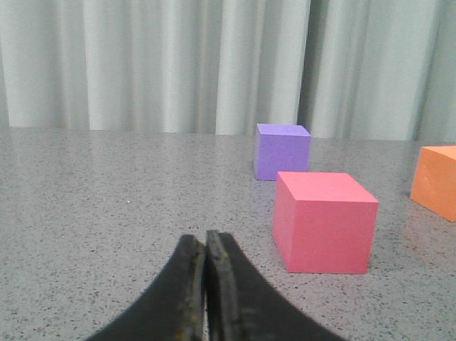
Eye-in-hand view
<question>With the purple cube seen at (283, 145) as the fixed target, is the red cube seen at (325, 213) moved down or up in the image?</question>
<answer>Up.</answer>
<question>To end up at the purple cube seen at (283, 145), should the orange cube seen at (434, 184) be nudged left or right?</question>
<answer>Left.</answer>
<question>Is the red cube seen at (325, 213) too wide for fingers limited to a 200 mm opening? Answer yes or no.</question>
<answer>No.</answer>
